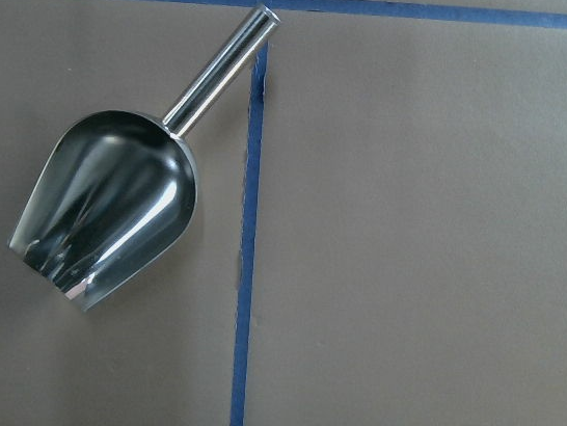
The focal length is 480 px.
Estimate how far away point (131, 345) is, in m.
0.35
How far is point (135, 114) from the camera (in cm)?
30.2
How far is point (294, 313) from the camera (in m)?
0.35
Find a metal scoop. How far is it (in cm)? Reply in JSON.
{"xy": [112, 202], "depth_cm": 31.3}
